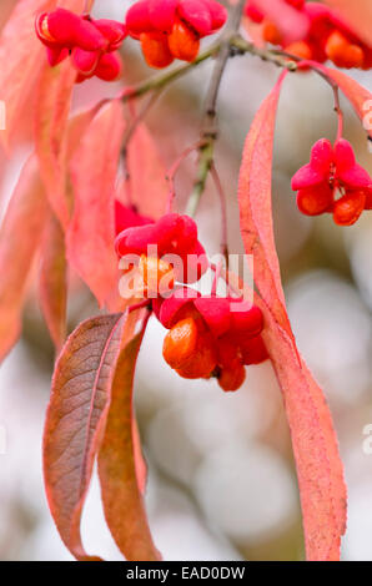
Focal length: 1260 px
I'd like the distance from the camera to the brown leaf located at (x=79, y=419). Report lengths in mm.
215 millimeters

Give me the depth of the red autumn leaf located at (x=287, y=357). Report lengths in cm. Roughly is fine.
21 centimeters

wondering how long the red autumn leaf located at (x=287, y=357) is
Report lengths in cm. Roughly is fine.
8 centimeters

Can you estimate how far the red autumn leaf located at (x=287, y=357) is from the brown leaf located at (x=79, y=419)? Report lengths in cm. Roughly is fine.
4 centimeters

